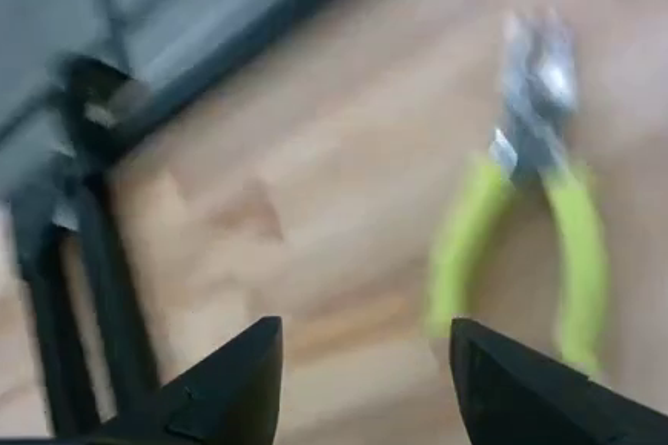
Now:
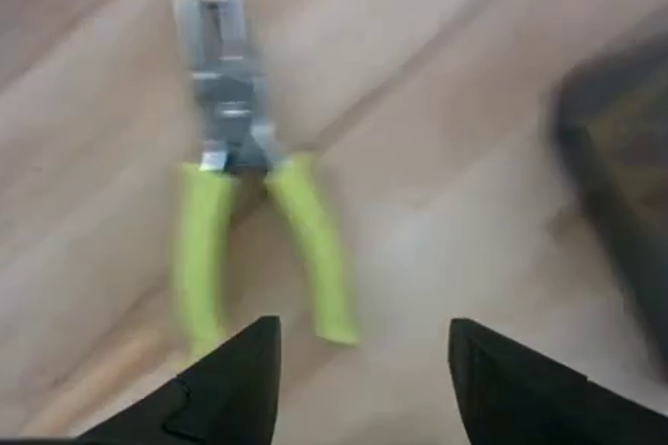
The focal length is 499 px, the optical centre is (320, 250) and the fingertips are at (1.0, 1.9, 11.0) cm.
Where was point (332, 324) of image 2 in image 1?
[568, 336]
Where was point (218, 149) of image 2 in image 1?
[510, 150]
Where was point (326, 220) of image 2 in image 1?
[597, 239]
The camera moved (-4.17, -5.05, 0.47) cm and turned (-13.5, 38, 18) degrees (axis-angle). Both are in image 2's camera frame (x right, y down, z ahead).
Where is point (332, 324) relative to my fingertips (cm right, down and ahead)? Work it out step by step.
In image 1: (568, 336)
Lens distortion: small
With the camera's turn undone = (568, 336) rotated by (13.5, -38, -18) degrees = (216, 190)
Parallax in y = 190 - 324 = -134 px
Pixels from centre = 190 - 250 = -60 px
Depth = (focal length × move down - pixels from centre × move ahead) / parallax = (499 × (-5.05) - (-60) × 0.47) / (-134) = (-2519.95 - (-28.2)) / (-134) = -2491.75 / (-134) = 18.6 cm
Right of the camera = (x - centre x) × depth / focal length = (332 - 320) × 18.6 / 499 = 0.4 cm
Down from the camera = (y - centre y) × depth / focal length = (324 - 250) × 18.6 / 499 = 2.8 cm
From the fingertips = (right, down, depth) - fingertips = (0.4, 2.8, 18.6) - (1.0, 1.9, 11.0) = (-0.6, 0.9, 7.6) cm
Would closing now pinch that exact spot? no
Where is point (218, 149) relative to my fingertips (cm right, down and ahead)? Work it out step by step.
In image 1: (510, 150)
Lens distortion: small
With the camera's turn undone = (510, 150) rotated by (13.5, -38, -18) degrees = (106, 13)
Parallax in y = 13 - 149 = -136 px
Pixels from centre = 13 - 250 = -237 px
Depth = (focal length × move down - pixels from centre × move ahead) / parallax = (499 × (-5.05) - (-237) × 0.47) / (-136) = (-2519.95 - (-111.39)) / (-136) = -2408.56 / (-136) = 17.7 cm
Right of the camera = (x - centre x) × depth / focal length = (218 - 320) × 17.7 / 499 = -3.6 cm
Down from the camera = (y - centre y) × depth / focal length = (149 - 250) × 17.7 / 499 = -3.6 cm
From the fingertips = (right, down, depth) - fingertips = (-3.6, -3.6, 17.7) - (1.0, 1.9, 11.0) = (-4.6, -5.5, 6.7) cm
Would closing now pinch that exact spot? no
